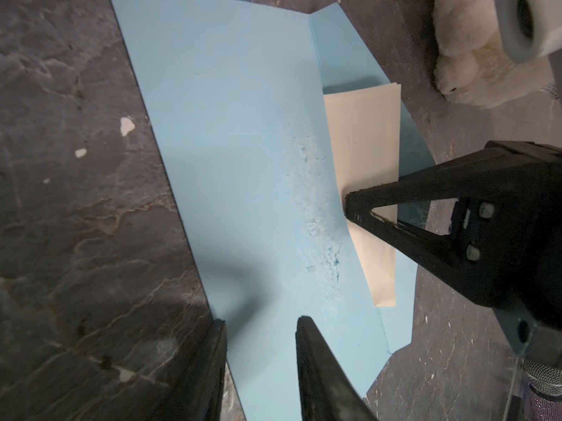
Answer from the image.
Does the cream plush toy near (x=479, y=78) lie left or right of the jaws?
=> Right
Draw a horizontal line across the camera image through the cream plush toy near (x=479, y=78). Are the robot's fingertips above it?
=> No
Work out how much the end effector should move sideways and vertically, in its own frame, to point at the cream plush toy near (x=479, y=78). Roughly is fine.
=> Right 9 in, up 3 in
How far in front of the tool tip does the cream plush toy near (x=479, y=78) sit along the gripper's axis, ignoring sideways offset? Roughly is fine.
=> 9 in
